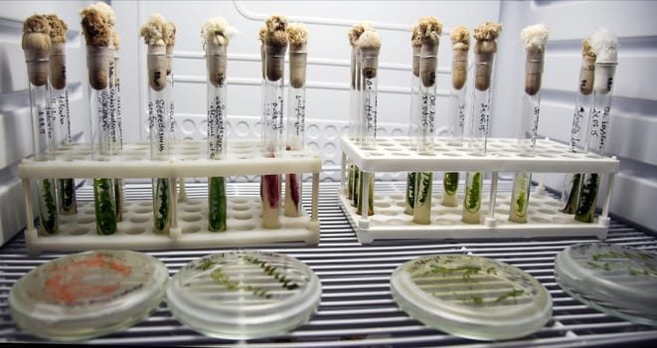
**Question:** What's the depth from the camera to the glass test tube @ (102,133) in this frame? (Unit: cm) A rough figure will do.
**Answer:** Roughly 57 cm.

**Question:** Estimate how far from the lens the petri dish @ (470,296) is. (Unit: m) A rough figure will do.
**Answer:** The depth is 0.46 m.

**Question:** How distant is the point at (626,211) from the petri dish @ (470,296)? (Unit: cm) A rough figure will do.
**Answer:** I get 24 cm.

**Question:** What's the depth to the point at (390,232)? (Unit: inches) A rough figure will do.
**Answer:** Estimated at 23 in.

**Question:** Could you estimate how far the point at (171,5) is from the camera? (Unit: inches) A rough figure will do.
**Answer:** Around 29 in.

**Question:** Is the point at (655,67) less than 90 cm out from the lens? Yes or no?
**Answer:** Yes.

